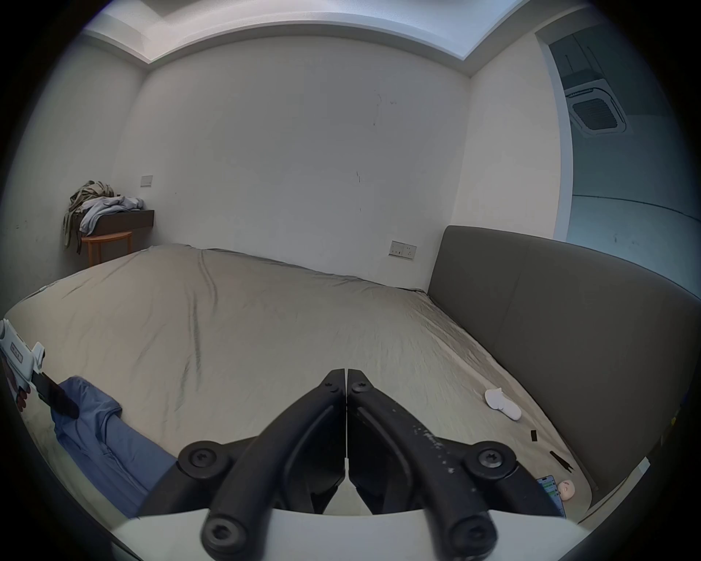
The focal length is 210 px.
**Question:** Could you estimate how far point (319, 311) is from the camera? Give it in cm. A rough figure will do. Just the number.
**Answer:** 79

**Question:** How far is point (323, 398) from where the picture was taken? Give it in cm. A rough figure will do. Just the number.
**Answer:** 8

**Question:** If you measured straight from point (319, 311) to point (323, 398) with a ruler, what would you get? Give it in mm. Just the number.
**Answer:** 728

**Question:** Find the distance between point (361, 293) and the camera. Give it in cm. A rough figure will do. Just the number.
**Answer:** 112

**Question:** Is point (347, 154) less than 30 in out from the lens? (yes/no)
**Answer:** No

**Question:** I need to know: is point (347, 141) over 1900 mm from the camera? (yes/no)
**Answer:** No

